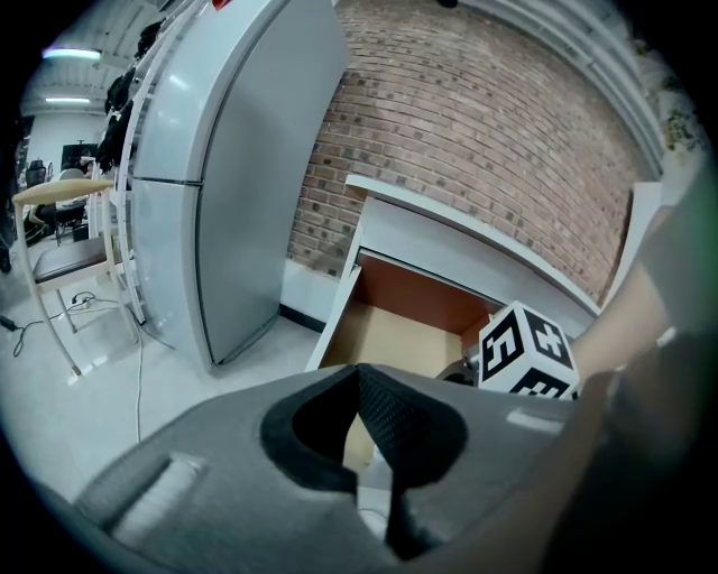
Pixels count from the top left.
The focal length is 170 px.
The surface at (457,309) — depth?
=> Approximately 315 mm.
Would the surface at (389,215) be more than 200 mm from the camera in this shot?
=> Yes.
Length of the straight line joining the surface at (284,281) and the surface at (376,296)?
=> Approximately 794 mm.
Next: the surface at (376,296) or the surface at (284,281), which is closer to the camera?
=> The surface at (376,296).
